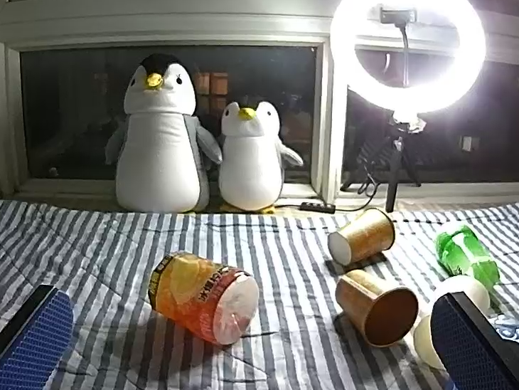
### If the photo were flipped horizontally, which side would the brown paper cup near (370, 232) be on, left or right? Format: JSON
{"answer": "left"}

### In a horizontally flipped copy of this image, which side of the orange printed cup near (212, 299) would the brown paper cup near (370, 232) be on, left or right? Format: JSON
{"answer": "left"}

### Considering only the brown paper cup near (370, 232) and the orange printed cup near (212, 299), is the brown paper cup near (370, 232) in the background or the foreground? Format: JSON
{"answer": "the background"}

